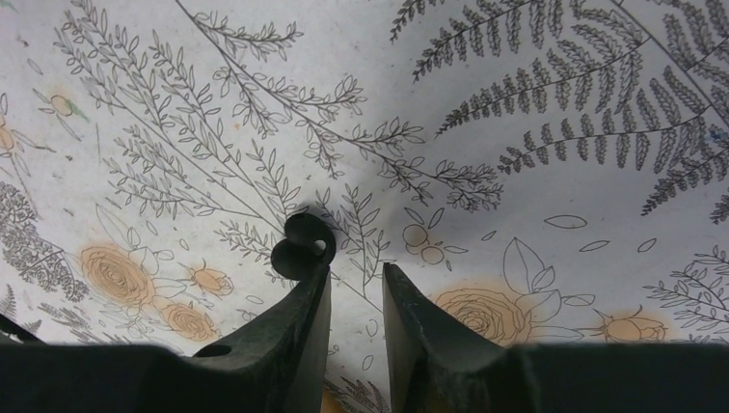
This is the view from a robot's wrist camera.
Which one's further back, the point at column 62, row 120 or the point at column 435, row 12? point at column 62, row 120
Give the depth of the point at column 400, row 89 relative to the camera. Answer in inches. 4.9
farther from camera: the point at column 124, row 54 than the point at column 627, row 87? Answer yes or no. yes
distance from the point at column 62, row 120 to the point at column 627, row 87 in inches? 7.6
